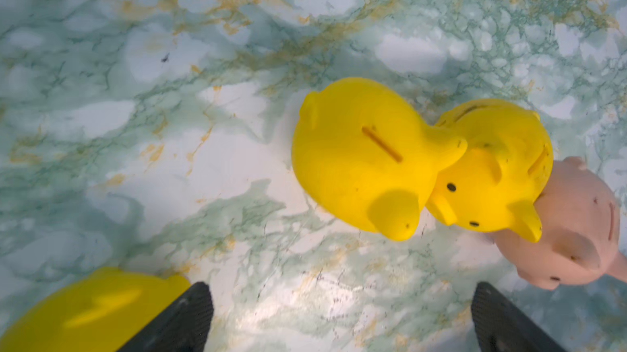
Q1. am i left of the pink piggy bank @ (582,234)
A1. Yes.

Q2. If we only count the gripper's forward direction, how far is the pink piggy bank @ (582,234) from the fingertips? Answer in centimeters. Reply in plain English.
A2. Approximately 11.1cm.

